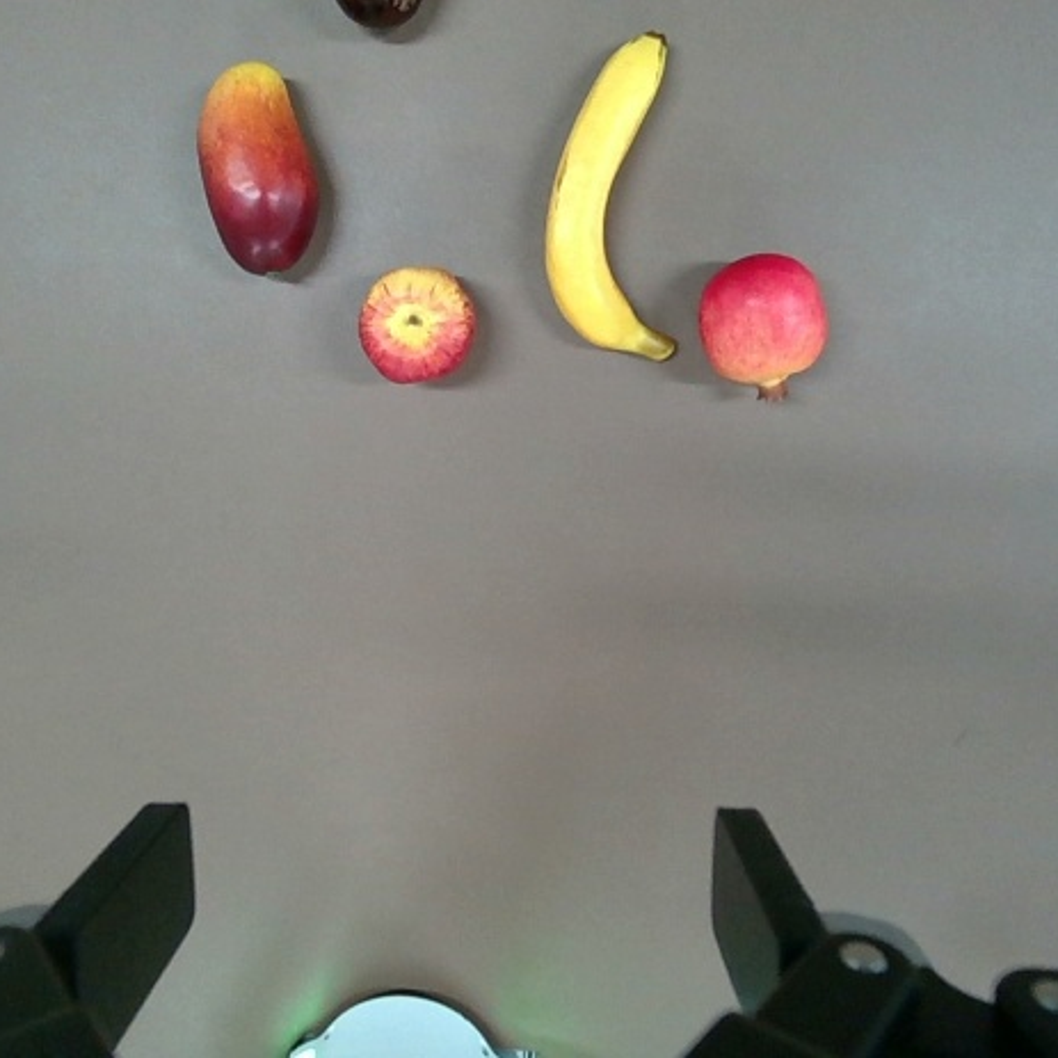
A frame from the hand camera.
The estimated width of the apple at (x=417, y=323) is 69mm.
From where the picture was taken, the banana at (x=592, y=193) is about 527mm away.
